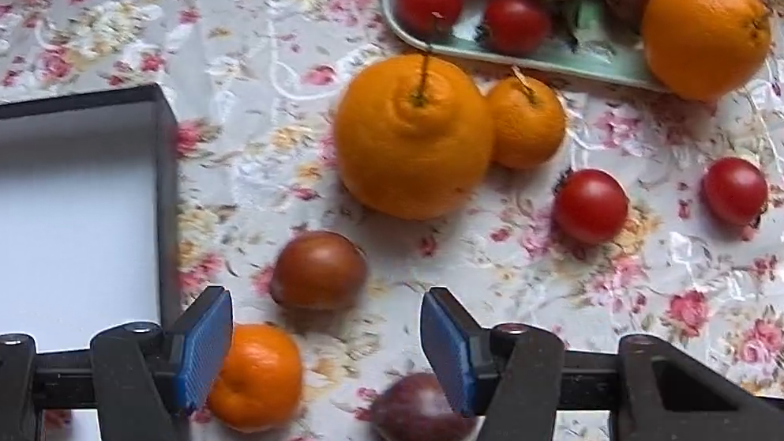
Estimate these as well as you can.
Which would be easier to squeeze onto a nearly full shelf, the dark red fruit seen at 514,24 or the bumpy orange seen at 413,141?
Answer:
the dark red fruit
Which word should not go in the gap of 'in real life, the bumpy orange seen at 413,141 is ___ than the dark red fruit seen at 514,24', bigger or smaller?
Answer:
smaller
